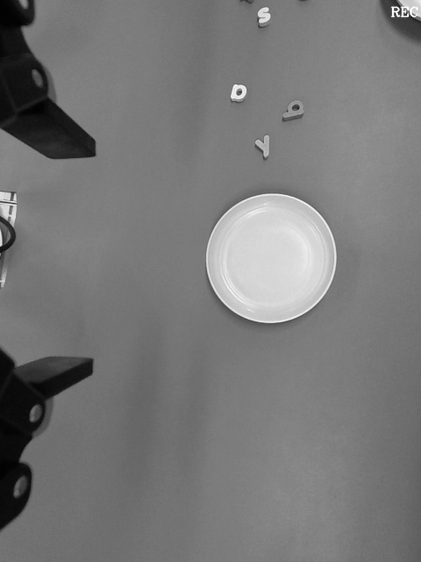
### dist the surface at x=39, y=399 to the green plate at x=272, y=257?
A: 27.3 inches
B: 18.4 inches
B

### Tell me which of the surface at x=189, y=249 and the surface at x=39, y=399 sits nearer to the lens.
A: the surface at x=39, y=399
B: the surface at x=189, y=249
A

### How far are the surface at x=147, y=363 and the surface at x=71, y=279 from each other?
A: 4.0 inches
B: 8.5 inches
B

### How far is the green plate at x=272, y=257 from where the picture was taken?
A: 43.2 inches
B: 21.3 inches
B

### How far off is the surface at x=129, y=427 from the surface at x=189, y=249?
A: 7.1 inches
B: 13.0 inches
B

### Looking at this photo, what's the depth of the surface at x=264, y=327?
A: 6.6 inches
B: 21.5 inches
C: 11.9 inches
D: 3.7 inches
B

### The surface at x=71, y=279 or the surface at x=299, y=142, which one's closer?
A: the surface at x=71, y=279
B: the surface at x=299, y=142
B

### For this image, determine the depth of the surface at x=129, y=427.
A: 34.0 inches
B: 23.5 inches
B

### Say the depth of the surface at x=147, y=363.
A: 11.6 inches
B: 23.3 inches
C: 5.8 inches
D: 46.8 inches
B

